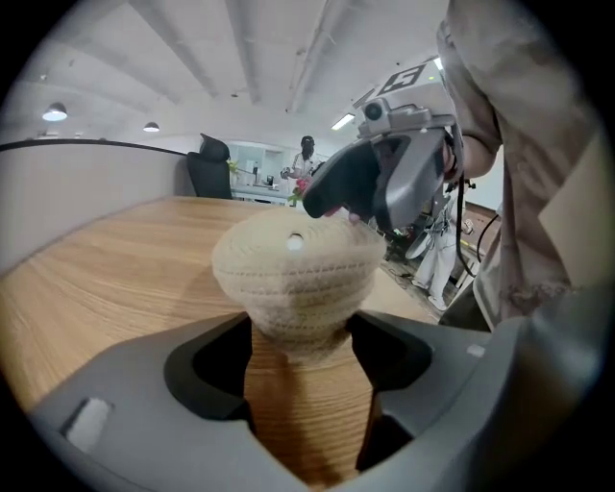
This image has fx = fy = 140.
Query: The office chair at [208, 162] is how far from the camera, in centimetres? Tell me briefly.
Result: Approximately 83 cm.
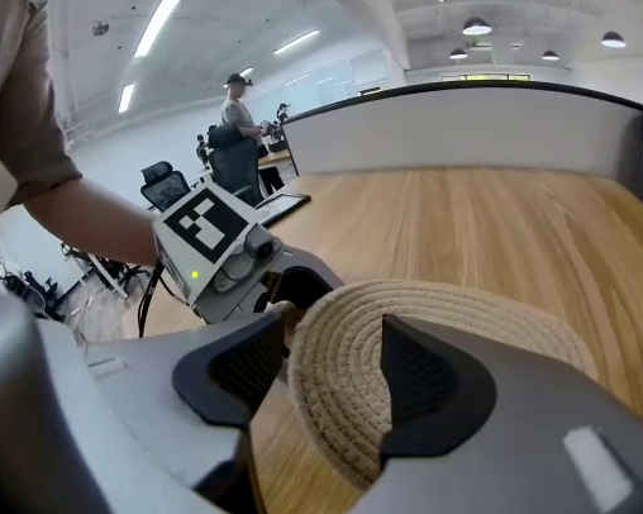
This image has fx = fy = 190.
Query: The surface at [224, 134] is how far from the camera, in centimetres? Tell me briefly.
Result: Approximately 111 cm.
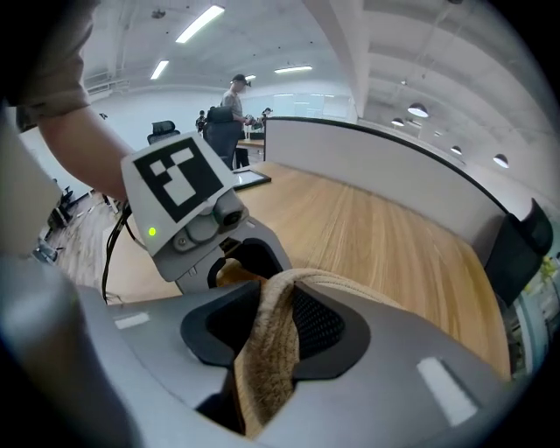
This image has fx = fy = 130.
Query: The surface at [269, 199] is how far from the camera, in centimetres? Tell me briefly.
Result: Approximately 40 cm.
